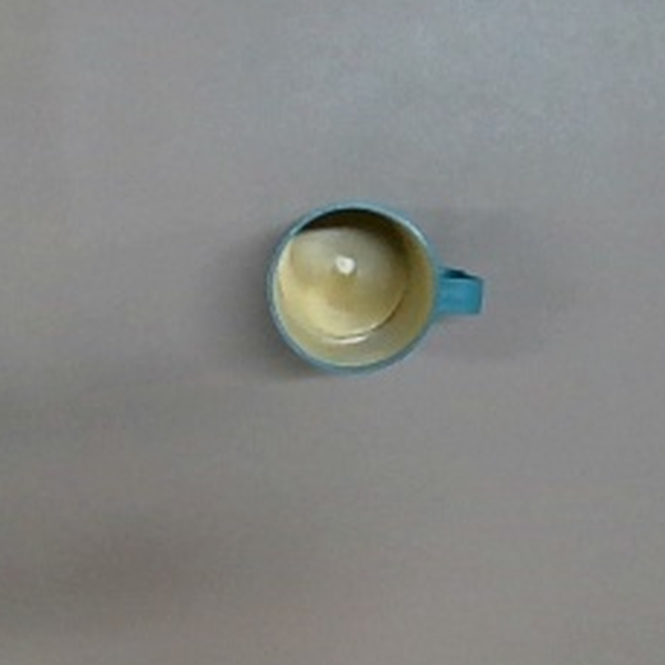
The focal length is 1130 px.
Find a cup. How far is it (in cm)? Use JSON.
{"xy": [358, 283], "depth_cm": 62.7}
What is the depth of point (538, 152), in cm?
61.3
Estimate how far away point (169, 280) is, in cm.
63.4
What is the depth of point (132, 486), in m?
0.661
